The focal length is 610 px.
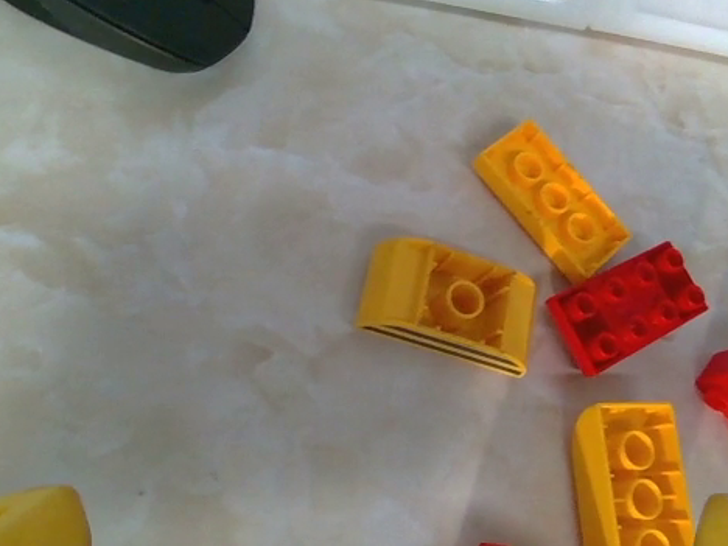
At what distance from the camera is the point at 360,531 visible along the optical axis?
191mm

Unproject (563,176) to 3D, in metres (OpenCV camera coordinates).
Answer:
(0.082, -0.039, 0.250)

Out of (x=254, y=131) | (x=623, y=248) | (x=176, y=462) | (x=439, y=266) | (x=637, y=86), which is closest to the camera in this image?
(x=176, y=462)

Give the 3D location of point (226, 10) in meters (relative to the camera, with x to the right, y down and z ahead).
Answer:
(-0.049, -0.094, 0.225)

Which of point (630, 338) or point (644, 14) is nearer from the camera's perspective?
point (630, 338)

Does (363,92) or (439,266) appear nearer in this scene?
(439,266)

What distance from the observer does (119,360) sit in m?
0.191

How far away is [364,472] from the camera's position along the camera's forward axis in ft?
0.649

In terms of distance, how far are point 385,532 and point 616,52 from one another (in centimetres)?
24.6

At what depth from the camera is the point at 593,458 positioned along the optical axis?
0.660 feet

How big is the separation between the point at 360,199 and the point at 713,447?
0.171 m

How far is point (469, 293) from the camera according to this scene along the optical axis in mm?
209

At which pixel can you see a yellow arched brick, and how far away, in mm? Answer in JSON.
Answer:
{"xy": [447, 302], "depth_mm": 203}

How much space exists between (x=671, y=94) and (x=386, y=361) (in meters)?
0.204

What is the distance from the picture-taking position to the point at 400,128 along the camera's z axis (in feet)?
0.814

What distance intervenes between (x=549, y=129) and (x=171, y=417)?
194 millimetres

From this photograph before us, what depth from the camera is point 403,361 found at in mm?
214

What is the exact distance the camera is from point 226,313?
204 millimetres
